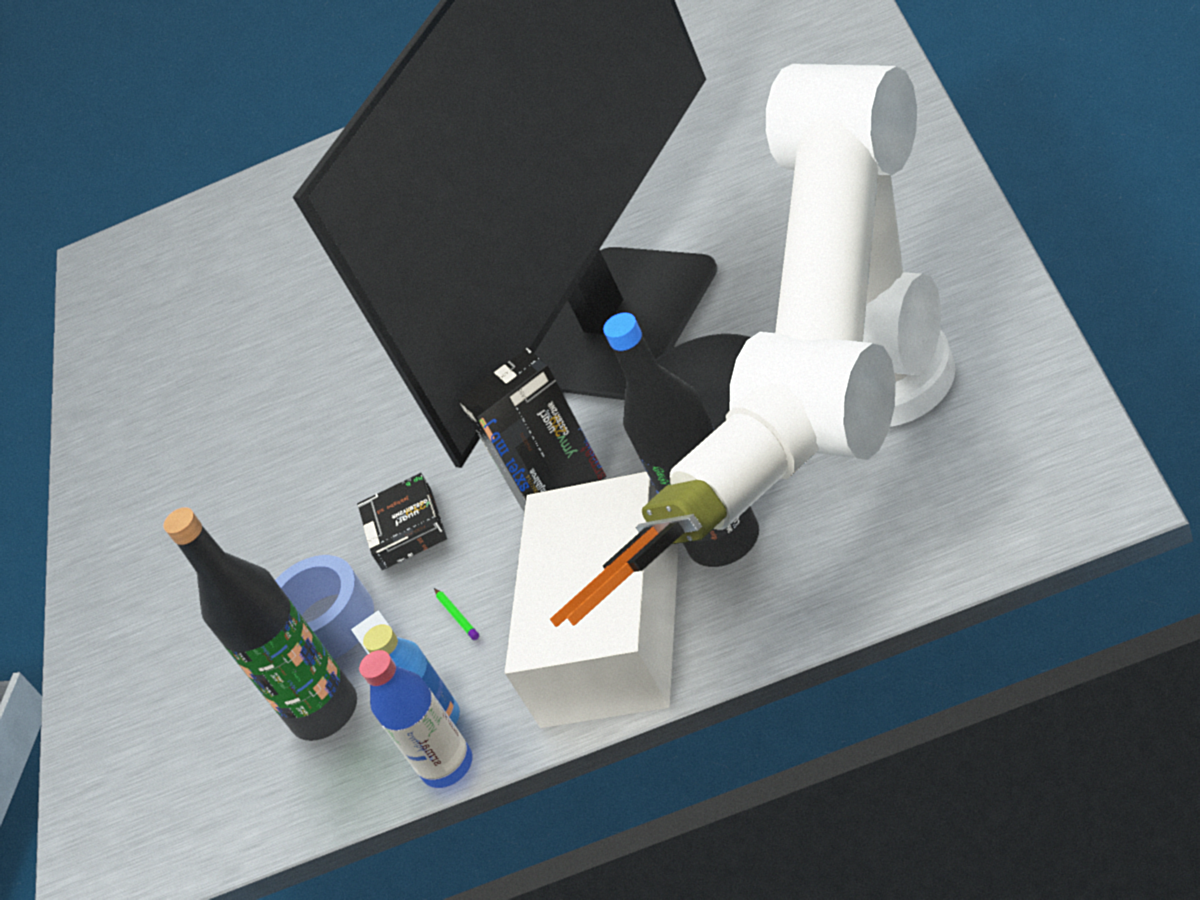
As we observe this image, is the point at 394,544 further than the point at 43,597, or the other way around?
the point at 43,597

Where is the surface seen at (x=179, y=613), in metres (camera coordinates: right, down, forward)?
(-0.459, 0.178, 2.236)

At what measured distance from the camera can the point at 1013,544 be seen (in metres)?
1.893

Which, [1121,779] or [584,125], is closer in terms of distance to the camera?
[1121,779]

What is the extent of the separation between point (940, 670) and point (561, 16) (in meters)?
1.092

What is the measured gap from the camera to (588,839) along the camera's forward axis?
2.769 metres

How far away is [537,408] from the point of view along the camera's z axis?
80.59 inches

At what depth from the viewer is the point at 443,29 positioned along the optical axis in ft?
6.466

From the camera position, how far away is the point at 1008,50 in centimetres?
359.0

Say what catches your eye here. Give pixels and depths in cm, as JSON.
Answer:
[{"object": "pen", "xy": [457, 614], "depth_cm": 207.2}, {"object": "monitor", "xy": [510, 196], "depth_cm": 209.3}]

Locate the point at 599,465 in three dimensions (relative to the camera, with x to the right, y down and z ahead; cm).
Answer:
(-0.1, 1.6, 212.9)

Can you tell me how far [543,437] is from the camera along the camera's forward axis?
2069mm

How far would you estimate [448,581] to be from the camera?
83.55 inches

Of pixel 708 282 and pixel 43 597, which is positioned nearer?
pixel 708 282

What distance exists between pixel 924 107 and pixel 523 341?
0.581 meters

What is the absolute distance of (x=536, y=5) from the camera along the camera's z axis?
82.31 inches

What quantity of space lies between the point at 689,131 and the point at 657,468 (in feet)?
2.350

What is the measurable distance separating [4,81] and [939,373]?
3.415 m
